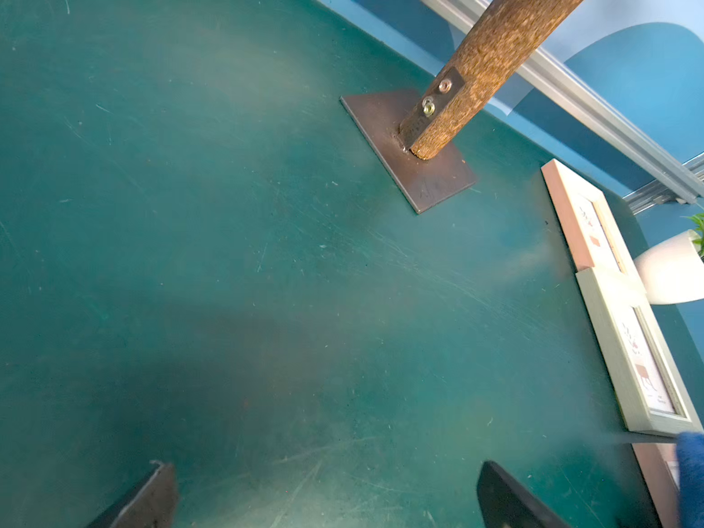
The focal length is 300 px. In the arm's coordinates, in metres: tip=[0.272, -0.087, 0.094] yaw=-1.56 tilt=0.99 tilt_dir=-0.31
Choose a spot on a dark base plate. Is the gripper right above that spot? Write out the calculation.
Dark base plate: at (432, 180)
Where the gripper would land: (259, 447)
Error right in the picture ≈ 0.160 m
Error up in the picture ≈ 0.234 m
Picture right, in the arm's axes = (cos(yaw), sin(yaw)) = (cos(-1.56), sin(-1.56)) = (0.011, -1.000)
Picture up, in the arm's axes = (-sin(yaw), cos(yaw)) = (1.000, 0.011)
Move = error right × picture right + error up × picture up = 0.160 × (0.011, -1.000) + 0.234 × (1.000, 0.011) = (0.236, -0.157) m
New position = tip + move = (0.272, -0.087) + (0.236, -0.157) = (0.508, -0.244) m
Length of the move = √(0.236² + (-0.157)²) = 0.283 m
Lined up (within 0.02 m)? 0.283 ≥ 0.02, so no
